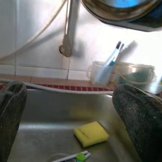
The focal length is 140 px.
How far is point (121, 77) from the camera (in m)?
0.453
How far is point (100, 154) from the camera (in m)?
0.417
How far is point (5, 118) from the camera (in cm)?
6.7
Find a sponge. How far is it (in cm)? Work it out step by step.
Pixel: (91, 133)
Edge pixels: (87, 124), (94, 144)
Size in pixels = √((94 - 87)² + (144 - 124)²) = 21 px
Real size ≈ 6.9 cm
Distance = focal length · real size / size in pixels = 140 · 6.9 / 21 = 46.0 cm
